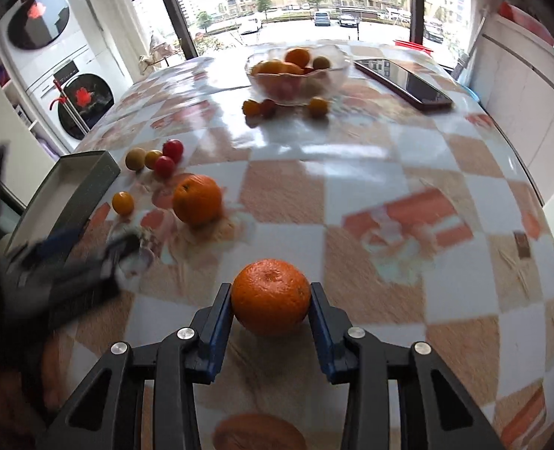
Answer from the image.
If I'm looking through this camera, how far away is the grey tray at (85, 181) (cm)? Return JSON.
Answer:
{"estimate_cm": 18.8}
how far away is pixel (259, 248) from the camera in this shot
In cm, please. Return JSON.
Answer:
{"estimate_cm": 14.8}
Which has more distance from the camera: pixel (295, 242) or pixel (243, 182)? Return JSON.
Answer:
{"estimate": "pixel (243, 182)"}
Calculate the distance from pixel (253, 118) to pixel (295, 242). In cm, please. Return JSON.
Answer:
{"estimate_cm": 16.0}
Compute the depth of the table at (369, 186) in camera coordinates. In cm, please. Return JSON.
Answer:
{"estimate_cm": 16.1}
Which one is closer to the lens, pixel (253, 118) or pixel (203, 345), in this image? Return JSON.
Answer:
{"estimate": "pixel (203, 345)"}
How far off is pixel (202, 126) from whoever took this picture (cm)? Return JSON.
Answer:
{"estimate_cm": 24.5}
